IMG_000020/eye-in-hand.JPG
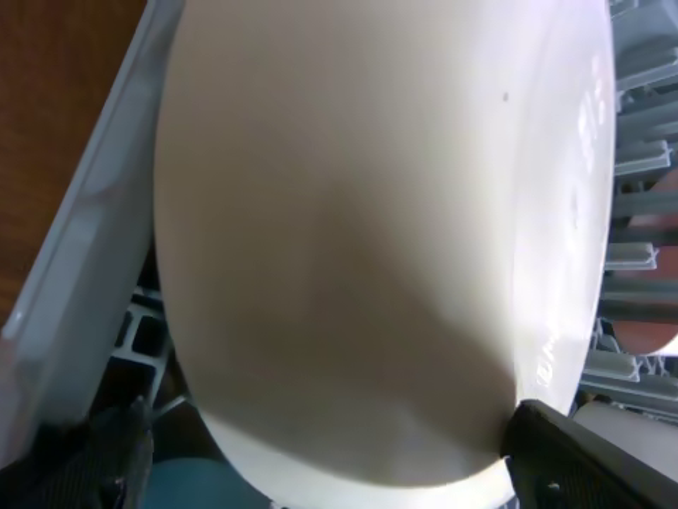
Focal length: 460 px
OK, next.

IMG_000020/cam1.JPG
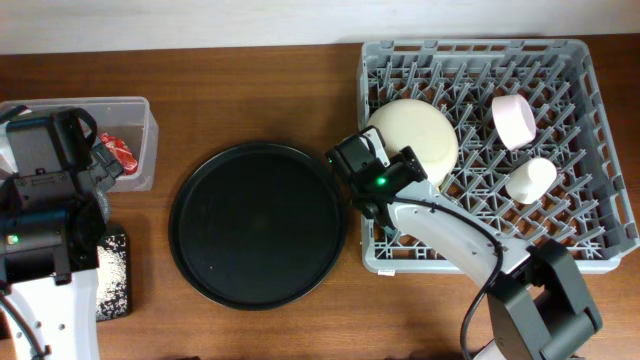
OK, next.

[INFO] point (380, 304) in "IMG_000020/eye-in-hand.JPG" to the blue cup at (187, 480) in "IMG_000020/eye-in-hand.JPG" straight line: 0.123 m.
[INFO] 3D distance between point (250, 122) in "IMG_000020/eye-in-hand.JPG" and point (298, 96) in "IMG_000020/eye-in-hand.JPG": 0.009 m.
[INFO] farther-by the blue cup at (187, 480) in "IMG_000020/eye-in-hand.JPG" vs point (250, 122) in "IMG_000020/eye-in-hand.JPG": 0.085 m.
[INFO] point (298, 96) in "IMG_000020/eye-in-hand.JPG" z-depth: 0.076 m.
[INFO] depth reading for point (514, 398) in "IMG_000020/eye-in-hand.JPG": 0.099 m.
